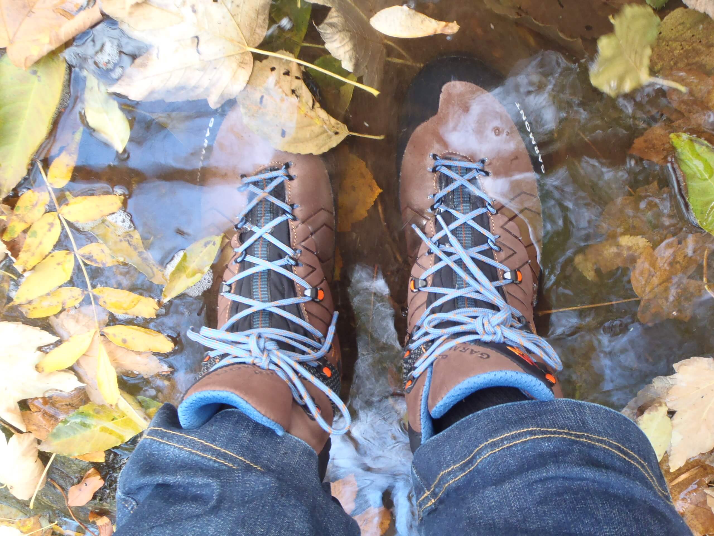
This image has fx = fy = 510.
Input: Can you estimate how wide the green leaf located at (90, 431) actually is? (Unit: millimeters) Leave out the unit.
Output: 37
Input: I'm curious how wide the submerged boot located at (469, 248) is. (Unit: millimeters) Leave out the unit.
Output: 95
